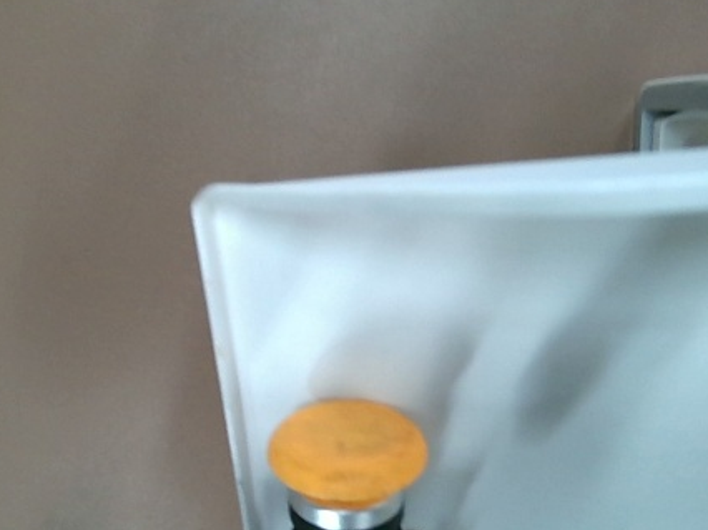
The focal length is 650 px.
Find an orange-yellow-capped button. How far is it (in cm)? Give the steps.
Position in the image: (346, 452)
Edges: (270, 453), (426, 453)
Size in pixels = 426 - 270 = 156 px
True size ~ 3.7 cm
Distance from the camera = focal length * true size / size in pixels = 650 * 3.7 / 156 = 15.4 cm
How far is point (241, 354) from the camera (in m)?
0.172
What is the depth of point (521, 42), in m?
0.327
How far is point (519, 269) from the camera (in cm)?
15.4
